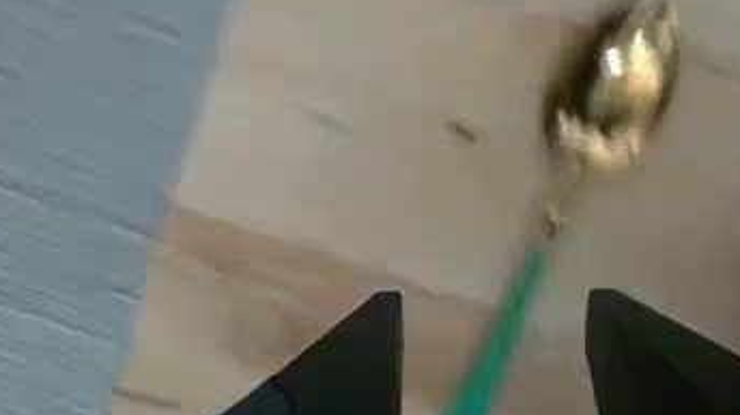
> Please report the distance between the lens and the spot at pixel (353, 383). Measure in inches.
approx. 3 inches
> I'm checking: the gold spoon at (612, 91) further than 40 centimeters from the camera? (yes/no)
no
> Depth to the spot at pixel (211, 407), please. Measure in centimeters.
approx. 23 centimeters
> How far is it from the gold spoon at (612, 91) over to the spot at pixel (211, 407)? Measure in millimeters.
approx. 157 millimeters
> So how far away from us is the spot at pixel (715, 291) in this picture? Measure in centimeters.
approx. 21 centimeters
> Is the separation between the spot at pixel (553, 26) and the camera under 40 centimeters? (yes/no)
yes
